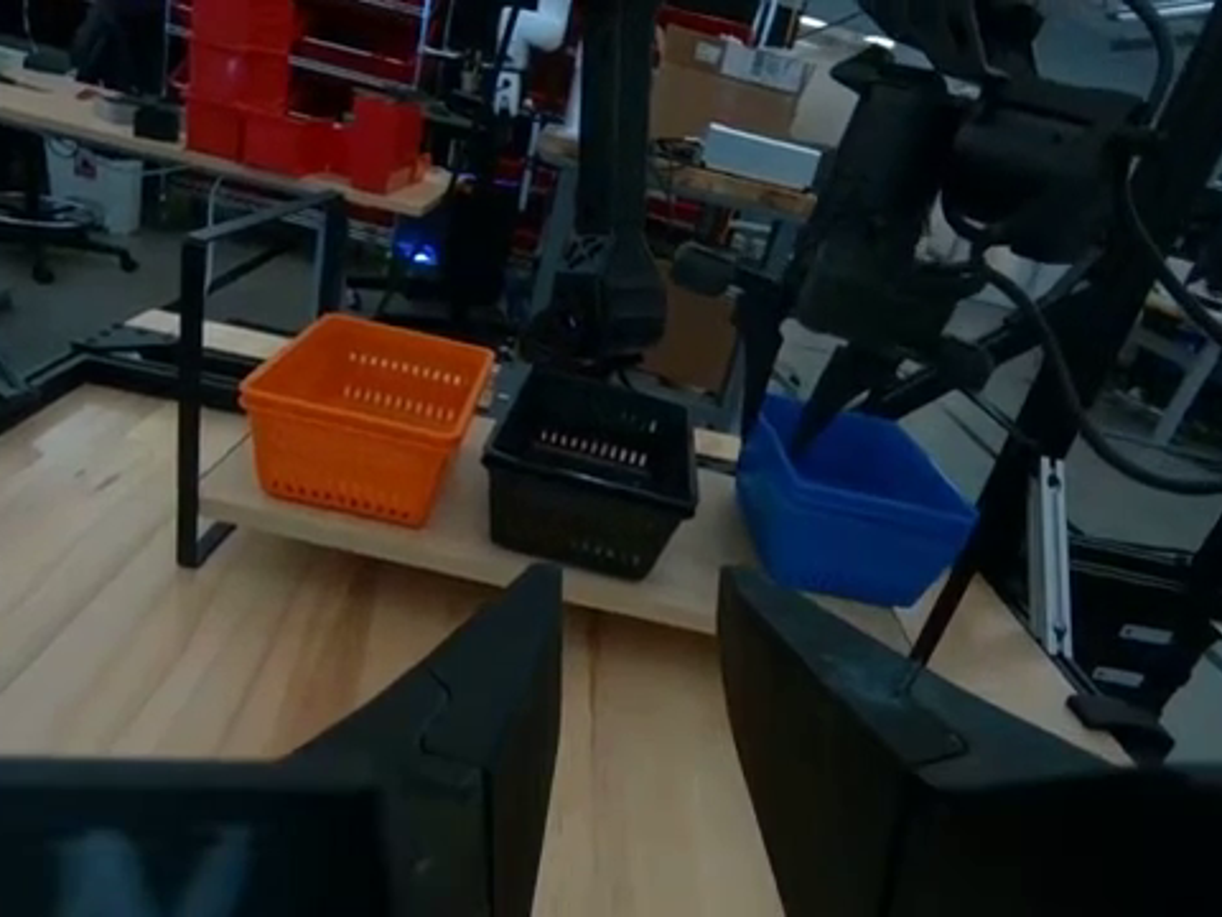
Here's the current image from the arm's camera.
<question>will need to grip the orange basket at pixel (x=355, y=424), how wide is it
In m, please. No need to be exact.</question>
<answer>0.11 m</answer>
<question>What is the depth value of the blue basket at pixel (x=859, y=518)? In m, please. No need to be exact.</question>
<answer>It's roughly 0.43 m from the lens.</answer>
<question>What's the z-distance of the orange basket at pixel (x=355, y=424) from the camera? In m, please. No need to be exact.</question>
<answer>0.41 m.</answer>
